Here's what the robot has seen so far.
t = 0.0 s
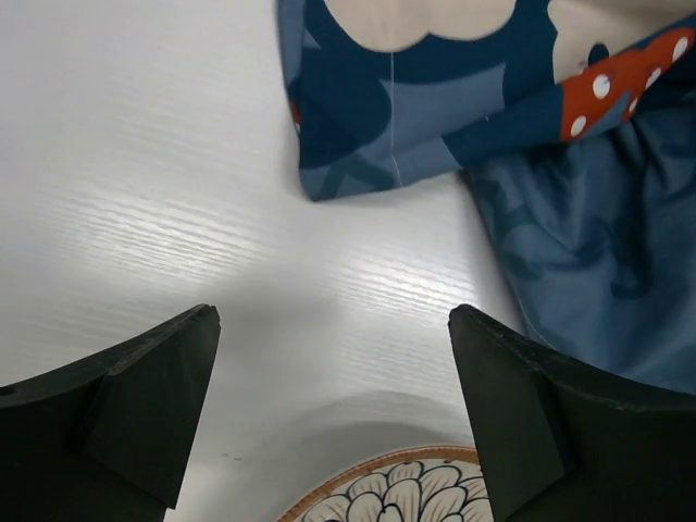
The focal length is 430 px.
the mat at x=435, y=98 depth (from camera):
238 millimeters
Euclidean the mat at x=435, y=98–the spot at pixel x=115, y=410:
218 millimeters
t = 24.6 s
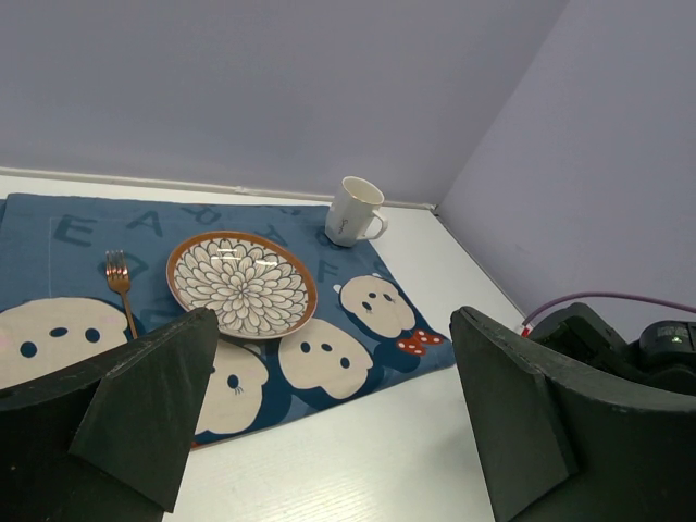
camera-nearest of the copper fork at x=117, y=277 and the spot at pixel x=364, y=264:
the copper fork at x=117, y=277
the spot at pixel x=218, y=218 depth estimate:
705 millimeters
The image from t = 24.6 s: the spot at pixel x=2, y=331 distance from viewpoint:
428 millimeters
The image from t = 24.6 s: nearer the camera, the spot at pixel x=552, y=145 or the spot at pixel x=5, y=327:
the spot at pixel x=5, y=327
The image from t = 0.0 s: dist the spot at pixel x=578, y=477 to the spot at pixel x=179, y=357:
99 millimeters
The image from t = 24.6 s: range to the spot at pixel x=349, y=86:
766 millimeters
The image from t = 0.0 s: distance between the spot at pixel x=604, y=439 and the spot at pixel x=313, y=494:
157 millimeters
